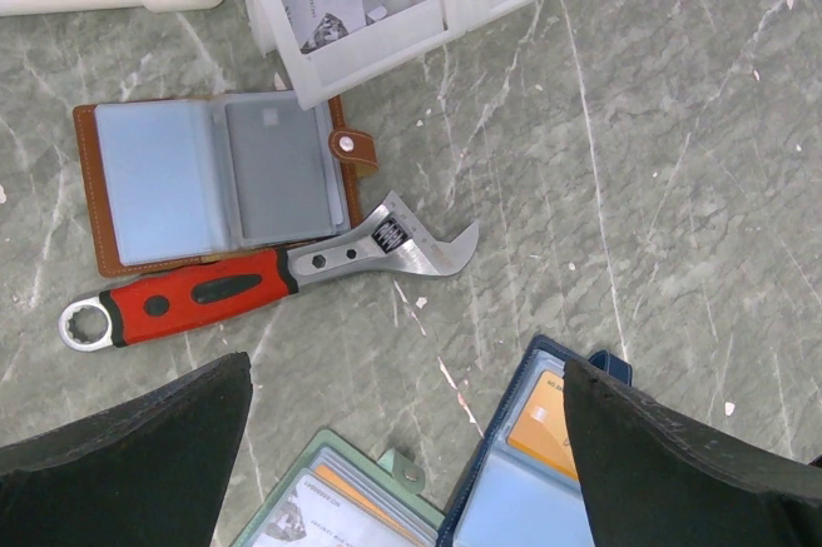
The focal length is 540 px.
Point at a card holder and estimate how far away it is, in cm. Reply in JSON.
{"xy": [187, 168], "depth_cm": 32.5}
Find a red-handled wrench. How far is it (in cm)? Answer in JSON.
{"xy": [176, 301], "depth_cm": 31.4}
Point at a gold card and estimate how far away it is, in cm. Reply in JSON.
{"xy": [536, 438], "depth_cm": 35.2}
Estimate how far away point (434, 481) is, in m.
0.351
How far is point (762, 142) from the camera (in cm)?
42.3
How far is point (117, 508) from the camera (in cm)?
8.6
